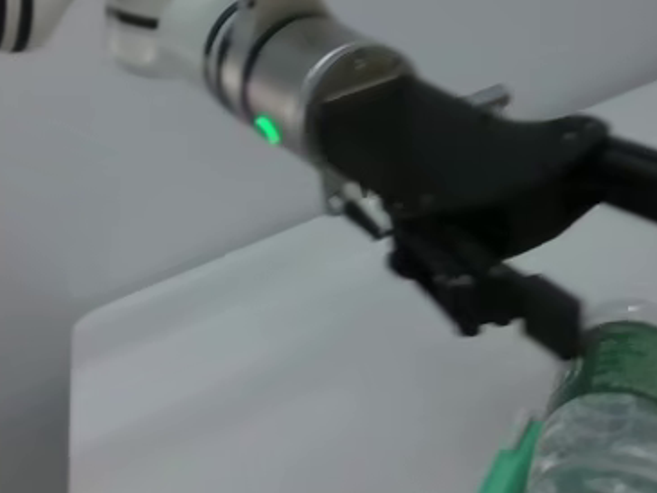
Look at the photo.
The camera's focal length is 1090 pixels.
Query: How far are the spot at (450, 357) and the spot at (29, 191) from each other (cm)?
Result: 42.3
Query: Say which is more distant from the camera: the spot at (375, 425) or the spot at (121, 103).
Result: spot at (121, 103)
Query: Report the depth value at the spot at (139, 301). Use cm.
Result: 88.0
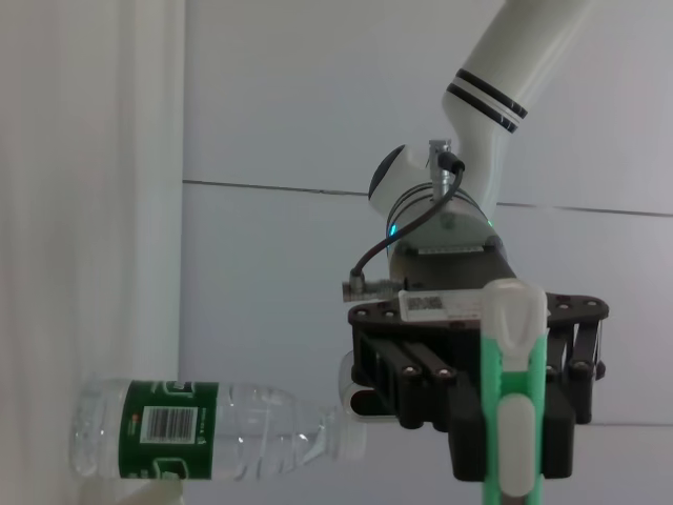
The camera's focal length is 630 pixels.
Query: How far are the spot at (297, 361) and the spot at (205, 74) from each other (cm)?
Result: 41.9
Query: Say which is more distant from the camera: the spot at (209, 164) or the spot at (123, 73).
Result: spot at (209, 164)
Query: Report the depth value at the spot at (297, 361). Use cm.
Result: 93.5
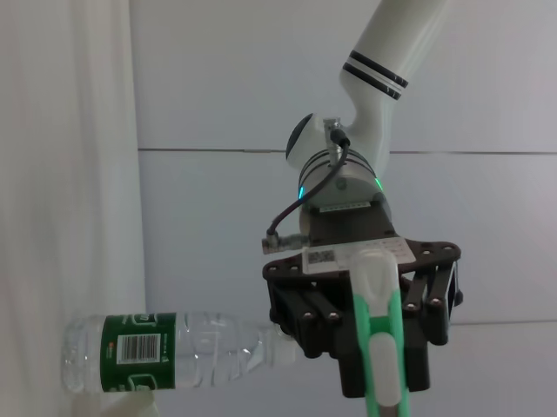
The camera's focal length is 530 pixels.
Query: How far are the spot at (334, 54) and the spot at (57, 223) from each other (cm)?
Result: 55.6
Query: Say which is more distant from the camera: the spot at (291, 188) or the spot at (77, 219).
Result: spot at (291, 188)
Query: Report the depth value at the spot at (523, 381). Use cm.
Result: 88.1
